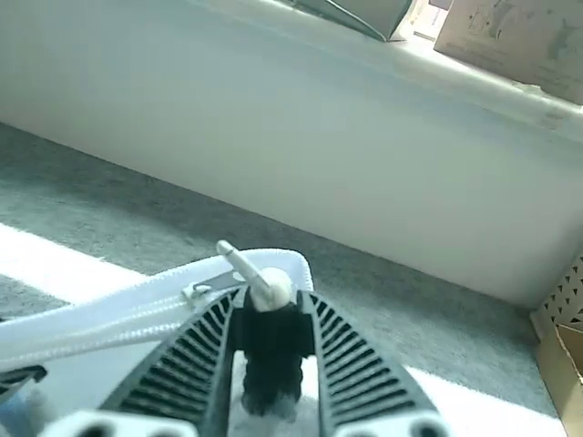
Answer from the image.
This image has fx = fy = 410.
Quick one: depth of the pale wall at x=273, y=137? A rough figure will do. Answer in a sentence.
Answer:
It's roughly 0.52 meters from the lens.
What's the z-distance of the spot at x=97, y=93 from the camera? A rough figure will do. Tell me briefly.
Answer:
0.54 meters or so.
What is the distance between the camera and the spot at x=44, y=127? A rough figure will do. Tell me briefly.
Answer:
Maybe 0.58 meters.
